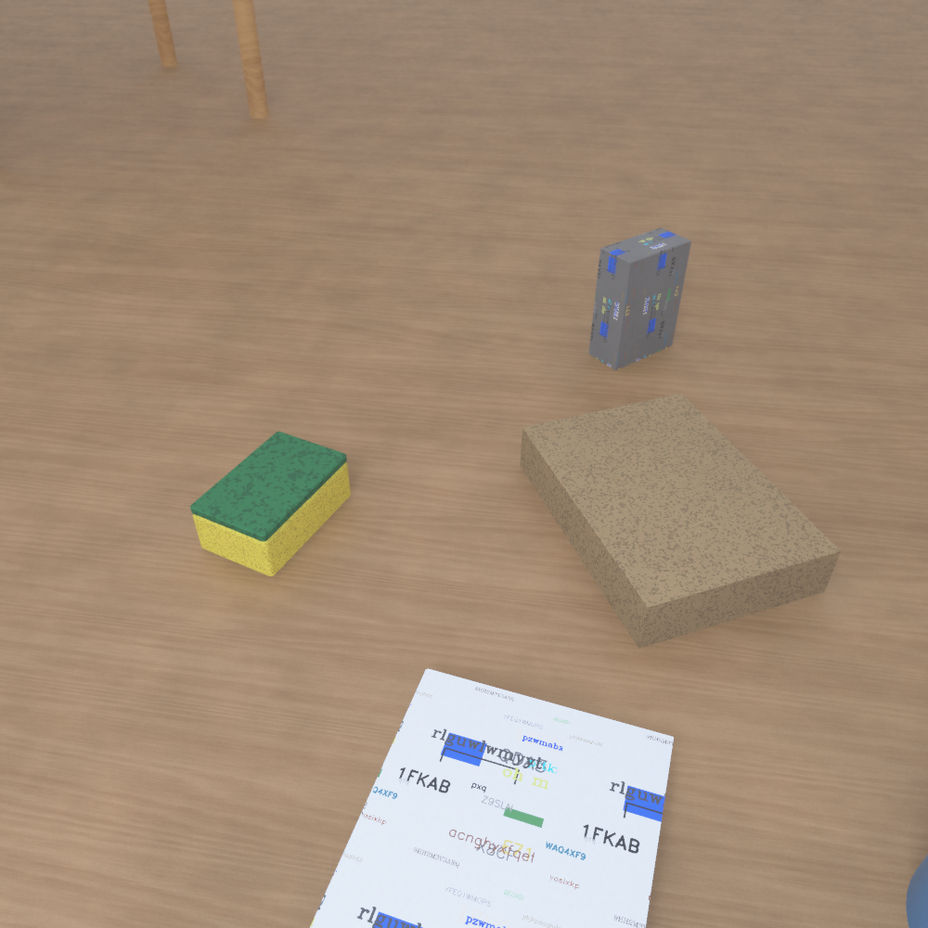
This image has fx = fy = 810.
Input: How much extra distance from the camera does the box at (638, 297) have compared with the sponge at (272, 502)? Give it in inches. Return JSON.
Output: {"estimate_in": 5.8}
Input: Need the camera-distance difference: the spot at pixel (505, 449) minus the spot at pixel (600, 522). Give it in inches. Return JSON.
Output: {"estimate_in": 4.4}
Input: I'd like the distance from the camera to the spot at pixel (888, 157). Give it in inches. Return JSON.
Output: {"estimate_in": 42.2}
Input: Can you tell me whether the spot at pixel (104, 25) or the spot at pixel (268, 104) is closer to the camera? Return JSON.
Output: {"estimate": "spot at pixel (268, 104)"}
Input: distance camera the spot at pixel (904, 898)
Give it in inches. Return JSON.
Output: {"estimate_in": 13.5}
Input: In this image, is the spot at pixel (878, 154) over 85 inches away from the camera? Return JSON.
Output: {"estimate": false}
